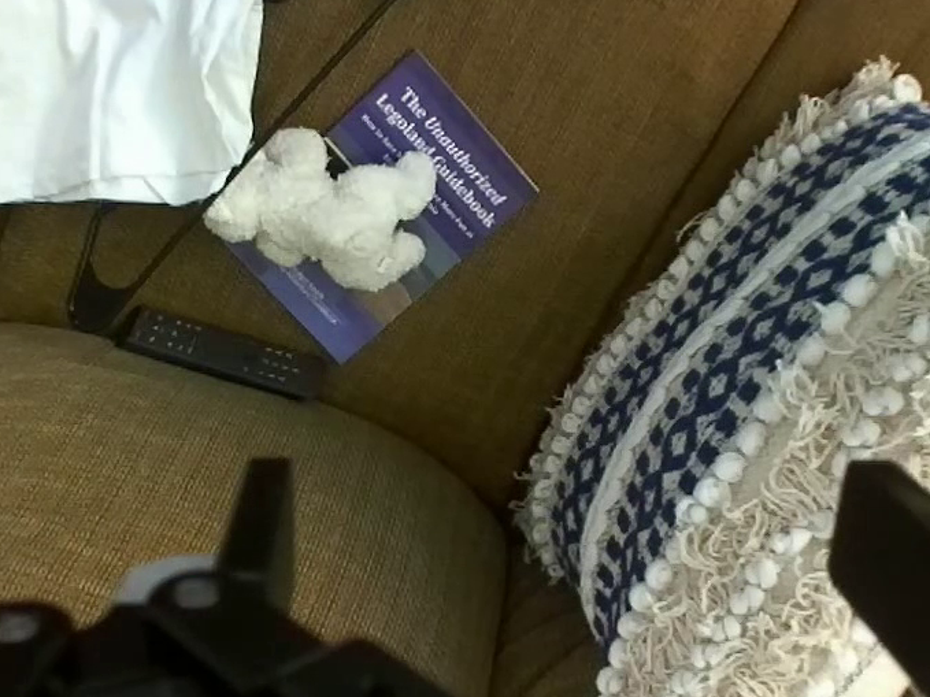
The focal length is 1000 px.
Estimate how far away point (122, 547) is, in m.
0.71
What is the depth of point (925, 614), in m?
0.13
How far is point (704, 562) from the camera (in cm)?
57.3
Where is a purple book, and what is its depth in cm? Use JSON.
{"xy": [408, 117], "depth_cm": 82.4}
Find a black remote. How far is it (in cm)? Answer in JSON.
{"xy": [182, 343], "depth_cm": 91.6}
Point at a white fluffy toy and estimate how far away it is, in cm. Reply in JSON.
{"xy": [323, 219], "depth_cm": 79.8}
